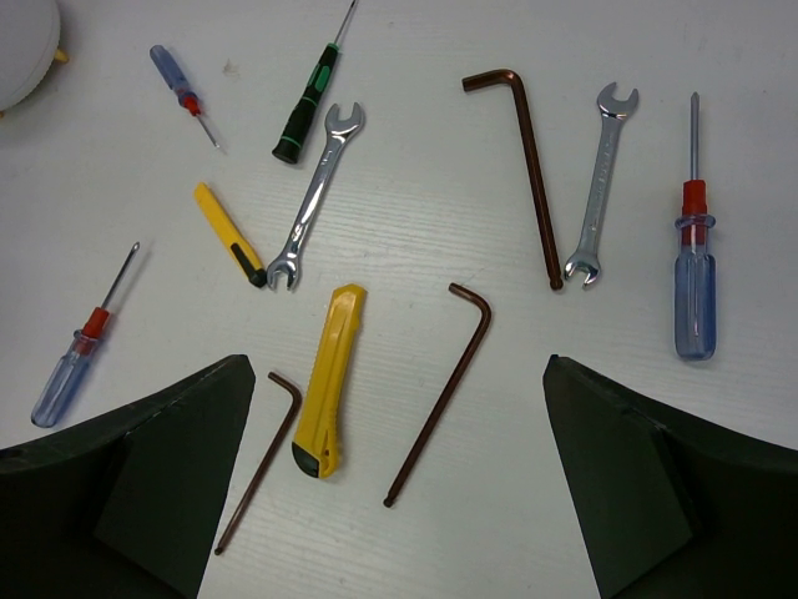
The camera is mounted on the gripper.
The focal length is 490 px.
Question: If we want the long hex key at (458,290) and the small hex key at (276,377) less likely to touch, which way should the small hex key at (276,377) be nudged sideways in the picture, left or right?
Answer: left

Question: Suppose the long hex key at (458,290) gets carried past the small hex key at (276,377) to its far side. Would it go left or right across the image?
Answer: left

